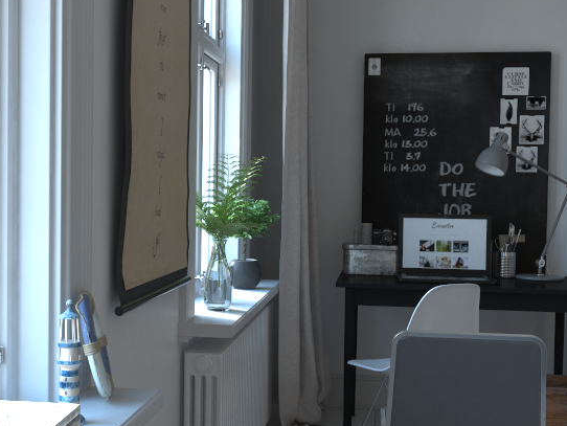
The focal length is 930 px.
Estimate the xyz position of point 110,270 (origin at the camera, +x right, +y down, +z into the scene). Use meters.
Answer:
(-0.42, 0.14, 2.25)

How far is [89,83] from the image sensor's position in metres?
2.00

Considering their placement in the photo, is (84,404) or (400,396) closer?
(84,404)

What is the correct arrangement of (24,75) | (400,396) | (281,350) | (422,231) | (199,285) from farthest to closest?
(422,231)
(281,350)
(199,285)
(400,396)
(24,75)

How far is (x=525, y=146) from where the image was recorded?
4.91m

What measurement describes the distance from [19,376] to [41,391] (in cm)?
6

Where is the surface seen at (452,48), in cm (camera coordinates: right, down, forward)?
(89, -87, 499)

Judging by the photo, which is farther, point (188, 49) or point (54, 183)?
point (188, 49)

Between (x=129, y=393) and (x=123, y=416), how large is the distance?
199 millimetres

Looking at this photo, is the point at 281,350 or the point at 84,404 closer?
the point at 84,404

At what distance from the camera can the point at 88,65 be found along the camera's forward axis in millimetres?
1984

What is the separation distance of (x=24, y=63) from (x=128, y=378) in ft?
3.13

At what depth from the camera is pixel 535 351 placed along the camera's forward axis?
2634 mm

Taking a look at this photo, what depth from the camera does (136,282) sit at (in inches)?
93.4

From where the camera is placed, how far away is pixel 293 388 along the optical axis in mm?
4375

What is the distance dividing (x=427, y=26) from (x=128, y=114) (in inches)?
121

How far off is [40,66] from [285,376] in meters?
2.76

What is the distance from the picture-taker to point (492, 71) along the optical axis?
16.1 feet

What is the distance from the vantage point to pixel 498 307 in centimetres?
429

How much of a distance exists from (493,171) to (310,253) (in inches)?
39.0

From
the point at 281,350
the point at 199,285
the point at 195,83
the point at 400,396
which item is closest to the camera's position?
the point at 400,396

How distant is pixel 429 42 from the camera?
16.4ft

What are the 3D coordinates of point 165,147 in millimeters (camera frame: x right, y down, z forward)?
(-336, -188, 2630)
